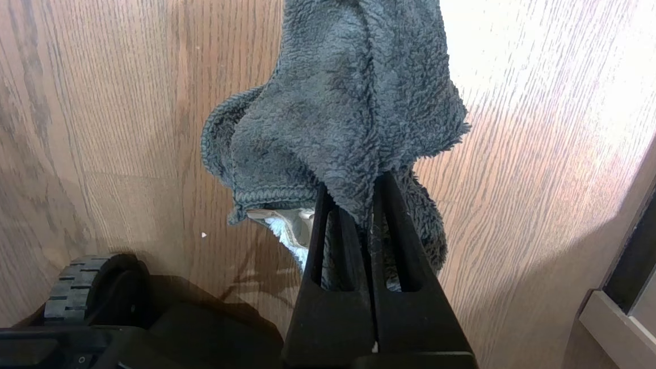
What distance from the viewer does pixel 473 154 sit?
455 mm

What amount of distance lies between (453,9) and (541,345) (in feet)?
1.687

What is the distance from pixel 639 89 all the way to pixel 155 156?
0.588 metres

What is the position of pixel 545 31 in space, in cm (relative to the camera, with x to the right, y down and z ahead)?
(23.4, -16.5, 39.8)

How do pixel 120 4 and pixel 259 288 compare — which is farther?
pixel 259 288

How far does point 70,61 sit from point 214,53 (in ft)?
0.579

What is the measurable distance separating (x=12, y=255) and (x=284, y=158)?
643mm

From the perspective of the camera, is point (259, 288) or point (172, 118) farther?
point (259, 288)

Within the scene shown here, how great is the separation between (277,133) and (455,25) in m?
0.355

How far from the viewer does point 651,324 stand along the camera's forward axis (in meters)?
0.443

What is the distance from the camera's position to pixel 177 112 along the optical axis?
455 millimetres

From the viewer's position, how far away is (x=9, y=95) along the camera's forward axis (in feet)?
1.497

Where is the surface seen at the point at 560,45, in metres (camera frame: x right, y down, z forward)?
(0.255, -0.152, 0.403)

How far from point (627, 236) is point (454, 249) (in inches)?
8.90

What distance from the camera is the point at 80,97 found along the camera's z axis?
0.453m

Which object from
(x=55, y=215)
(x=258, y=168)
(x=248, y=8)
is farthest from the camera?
(x=55, y=215)

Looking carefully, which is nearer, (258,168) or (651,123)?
(258,168)

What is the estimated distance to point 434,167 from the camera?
46.4 cm

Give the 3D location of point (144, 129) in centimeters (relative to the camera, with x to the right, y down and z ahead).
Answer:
(-23.2, -7.0, 46.5)

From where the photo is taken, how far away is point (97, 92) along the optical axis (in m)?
0.450

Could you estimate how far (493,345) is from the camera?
578 mm

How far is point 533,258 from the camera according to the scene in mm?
510

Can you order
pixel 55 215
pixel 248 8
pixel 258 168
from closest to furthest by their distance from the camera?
pixel 258 168, pixel 248 8, pixel 55 215
